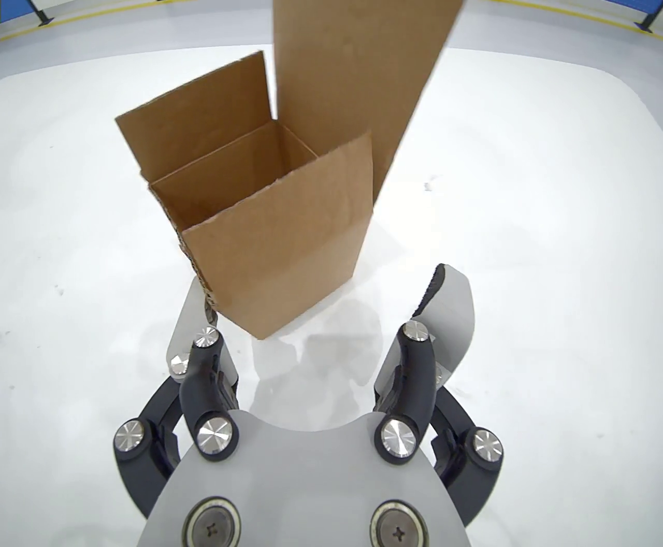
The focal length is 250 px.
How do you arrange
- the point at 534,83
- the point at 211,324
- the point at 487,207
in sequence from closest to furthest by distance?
the point at 211,324 → the point at 487,207 → the point at 534,83

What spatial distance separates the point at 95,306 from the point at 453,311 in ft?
0.790

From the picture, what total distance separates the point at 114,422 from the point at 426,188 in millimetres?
294

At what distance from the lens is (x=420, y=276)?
187 mm

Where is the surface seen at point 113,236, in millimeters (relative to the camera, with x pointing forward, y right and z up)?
(210, -178, 28)

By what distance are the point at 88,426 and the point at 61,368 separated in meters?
0.049

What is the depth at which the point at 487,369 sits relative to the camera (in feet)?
0.522

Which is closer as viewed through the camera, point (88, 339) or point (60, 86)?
point (88, 339)

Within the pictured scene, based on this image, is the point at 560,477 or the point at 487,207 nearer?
the point at 560,477

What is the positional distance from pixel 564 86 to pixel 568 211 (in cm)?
21.4

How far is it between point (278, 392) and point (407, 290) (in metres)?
0.113

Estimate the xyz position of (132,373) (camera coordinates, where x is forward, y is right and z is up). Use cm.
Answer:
(16.6, -12.8, -7.2)

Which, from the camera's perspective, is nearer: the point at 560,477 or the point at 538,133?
the point at 560,477

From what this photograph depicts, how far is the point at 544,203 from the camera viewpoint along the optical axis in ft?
0.681

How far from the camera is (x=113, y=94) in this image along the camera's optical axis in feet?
0.957

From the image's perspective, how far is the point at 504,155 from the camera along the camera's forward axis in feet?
0.757

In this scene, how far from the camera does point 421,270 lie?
7.43 inches

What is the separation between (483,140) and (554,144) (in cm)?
7.9

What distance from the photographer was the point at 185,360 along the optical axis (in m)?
0.080

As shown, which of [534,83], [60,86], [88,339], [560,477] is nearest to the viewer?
[560,477]

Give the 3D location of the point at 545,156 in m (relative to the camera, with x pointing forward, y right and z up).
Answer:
(0.229, 0.229, 0.113)

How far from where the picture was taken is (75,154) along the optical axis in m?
0.252

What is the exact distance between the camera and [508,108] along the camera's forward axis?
0.258 meters
